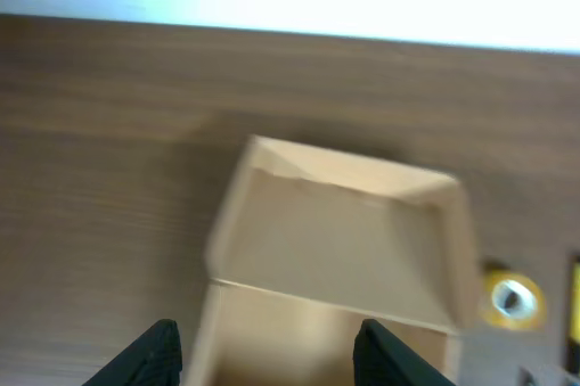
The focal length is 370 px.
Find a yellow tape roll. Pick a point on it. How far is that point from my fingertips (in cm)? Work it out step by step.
Where the fingertips would meet: pixel (271, 336), depth ~ 9.5 cm
Yellow tape roll: pixel (515, 309), depth ~ 36.5 cm
Forward = object depth - fingertip depth = 36.5 - 9.5 = 27.0 cm
Right of the fingertips ~ 24.0 cm
Down from the fingertips ~ 6.9 cm
Distance = sqrt(forward**2 + right**2 + down**2) = sqrt(27.0**2 + 24.0**2 + 6.9**2) = 36.8 cm
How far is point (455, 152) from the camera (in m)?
0.409
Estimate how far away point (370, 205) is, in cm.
36.3
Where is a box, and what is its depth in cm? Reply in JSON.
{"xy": [340, 245], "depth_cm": 32.8}
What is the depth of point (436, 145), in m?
0.412
